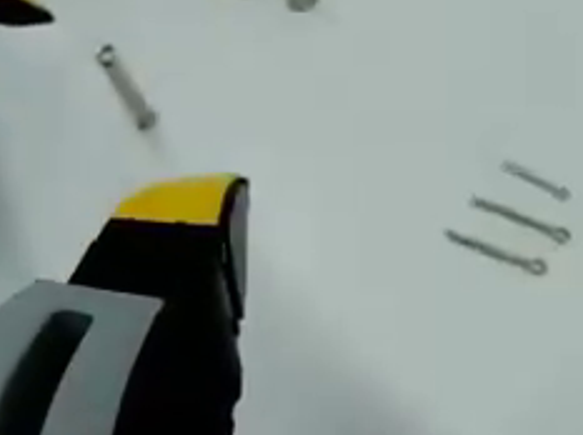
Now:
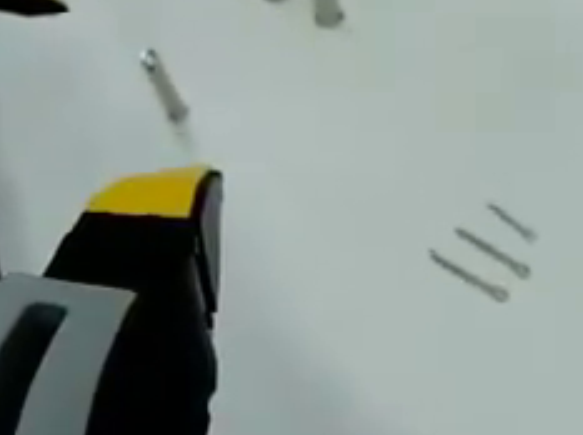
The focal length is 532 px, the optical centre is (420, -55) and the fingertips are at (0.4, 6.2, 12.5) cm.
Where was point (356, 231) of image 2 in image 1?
[356, 218]
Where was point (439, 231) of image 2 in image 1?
[453, 206]
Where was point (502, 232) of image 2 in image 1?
[528, 195]
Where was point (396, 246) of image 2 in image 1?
[405, 228]
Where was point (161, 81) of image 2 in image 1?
[122, 82]
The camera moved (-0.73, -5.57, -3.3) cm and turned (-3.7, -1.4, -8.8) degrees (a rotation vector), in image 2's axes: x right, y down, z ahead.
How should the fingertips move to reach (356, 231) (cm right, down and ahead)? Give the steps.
Same point in image 1: (356, 218)
Lens distortion: too large to triangulate
Depth ≈ 28.8 cm
Right of the camera ≈ -3.9 cm
Down from the camera ≈ 17.4 cm
Offset = (right, down, depth) - fingertips = (-3.9, 17.4, 28.8) - (0.4, 6.2, 12.5) = (-4.3, 11.2, 16.3) cm
Would closing now pinch that exact spot? no
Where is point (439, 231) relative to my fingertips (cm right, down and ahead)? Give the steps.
Same point in image 1: (453, 206)
Lens distortion: too large to triangulate
Depth ≈ 28.9 cm
Right of the camera ≈ 1.1 cm
Down from the camera ≈ 17.3 cm
Offset = (right, down, depth) - fingertips = (1.1, 17.3, 28.9) - (0.4, 6.2, 12.5) = (0.7, 11.1, 16.4) cm
Would closing now pinch that exact spot? no
